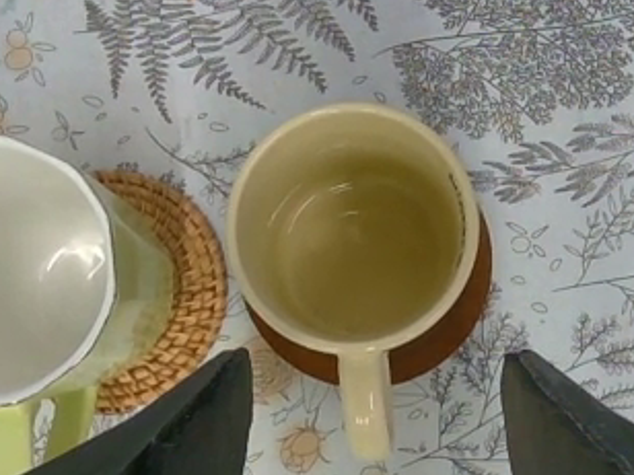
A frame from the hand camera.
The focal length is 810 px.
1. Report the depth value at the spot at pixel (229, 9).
~38.1 cm.
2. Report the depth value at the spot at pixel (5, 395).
~24.2 cm.
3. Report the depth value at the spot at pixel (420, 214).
~34.3 cm.
